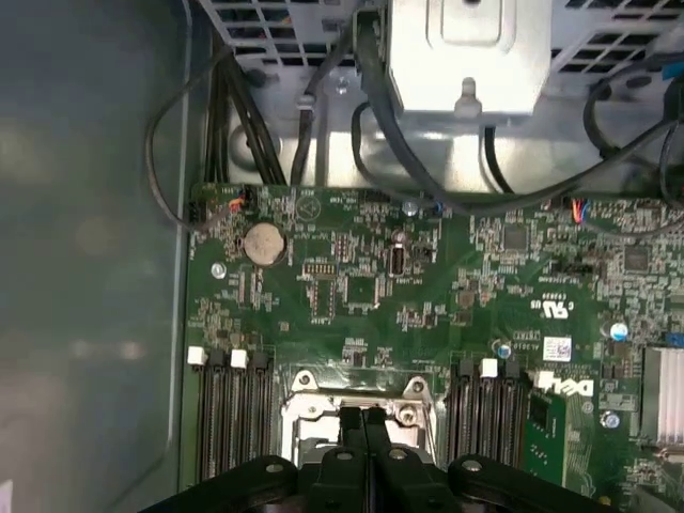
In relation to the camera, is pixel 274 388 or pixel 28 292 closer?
pixel 28 292

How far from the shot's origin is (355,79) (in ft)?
0.724

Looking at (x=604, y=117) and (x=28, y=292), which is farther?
(x=604, y=117)

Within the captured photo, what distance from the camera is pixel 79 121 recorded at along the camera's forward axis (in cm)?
13.4

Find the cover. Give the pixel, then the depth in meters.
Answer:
(305, 399), 0.206 meters

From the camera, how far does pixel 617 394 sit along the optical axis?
0.664 ft

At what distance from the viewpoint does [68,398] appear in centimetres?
13.6

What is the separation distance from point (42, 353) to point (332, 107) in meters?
0.171

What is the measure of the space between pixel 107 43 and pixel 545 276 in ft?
0.682

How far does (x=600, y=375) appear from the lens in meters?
0.203

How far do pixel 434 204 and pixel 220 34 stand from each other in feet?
0.424

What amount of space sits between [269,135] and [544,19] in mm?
144

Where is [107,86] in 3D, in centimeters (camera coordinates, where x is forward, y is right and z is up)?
(14.8, -8.2, 6.2)

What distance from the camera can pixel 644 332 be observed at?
0.202m

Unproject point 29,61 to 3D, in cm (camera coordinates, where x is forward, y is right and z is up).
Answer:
(11.3, -8.4, 5.4)

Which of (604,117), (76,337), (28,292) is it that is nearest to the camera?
(28,292)

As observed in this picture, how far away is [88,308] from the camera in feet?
0.471

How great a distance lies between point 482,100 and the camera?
0.127 meters
